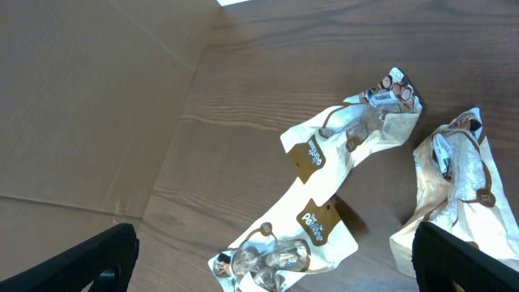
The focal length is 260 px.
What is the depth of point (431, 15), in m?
0.441
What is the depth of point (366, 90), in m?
0.449
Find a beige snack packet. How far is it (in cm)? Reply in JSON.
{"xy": [361, 126], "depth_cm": 39.7}
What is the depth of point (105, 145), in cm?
52.5
